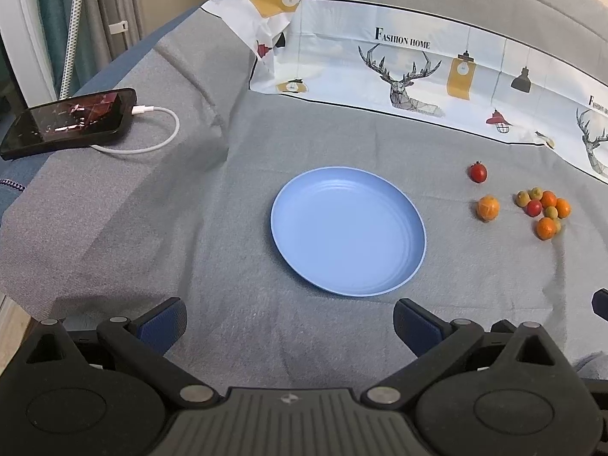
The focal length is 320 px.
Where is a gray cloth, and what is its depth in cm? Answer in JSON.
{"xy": [102, 236], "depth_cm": 22.2}
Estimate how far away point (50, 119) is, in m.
0.25
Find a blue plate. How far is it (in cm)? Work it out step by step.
Position in the image: (345, 228)
Opposite edges: (277, 196), (419, 267)
Size in pixels = sqrt((419 - 277)**2 + (267 - 196)**2) = 159 px
True size ~ 19.4 cm
Depth = focal length * true size / size in pixels = 320 * 19.4 / 159 = 39.0 cm
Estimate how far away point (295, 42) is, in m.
0.62
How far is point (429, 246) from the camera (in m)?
0.40
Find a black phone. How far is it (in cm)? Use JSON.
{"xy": [97, 118], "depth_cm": 25.4}
